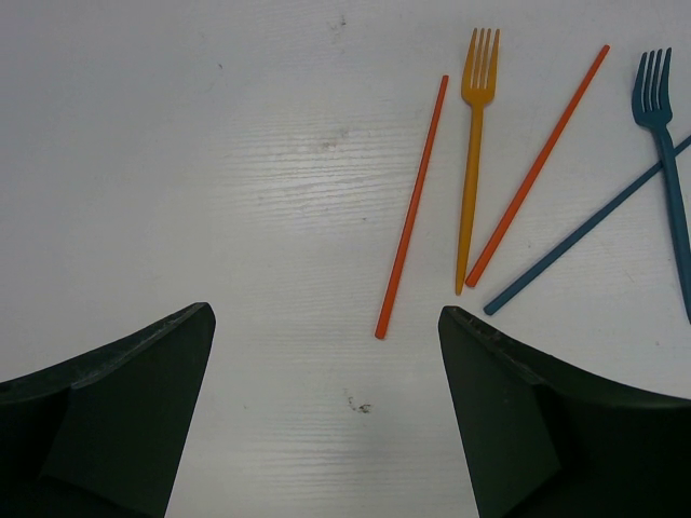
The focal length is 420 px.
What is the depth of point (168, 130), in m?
0.313
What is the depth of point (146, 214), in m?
0.312
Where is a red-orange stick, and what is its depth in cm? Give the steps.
Pixel: (537, 167)
Opposite edges: (468, 285), (608, 45)
Span in pixels = √((608 − 468)² + (285 − 45)²) = 278 px
True span ≈ 18.8 cm
Distance from the camera = focal length × true span / span in pixels = 420 × 18.8 / 278 = 28.4 cm
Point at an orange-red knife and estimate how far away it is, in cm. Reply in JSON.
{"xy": [412, 206], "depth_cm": 28.9}
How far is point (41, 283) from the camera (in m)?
0.318
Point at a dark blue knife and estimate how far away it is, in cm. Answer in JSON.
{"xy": [583, 232], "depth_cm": 27.6}
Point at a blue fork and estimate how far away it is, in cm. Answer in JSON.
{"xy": [665, 140], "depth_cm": 27.1}
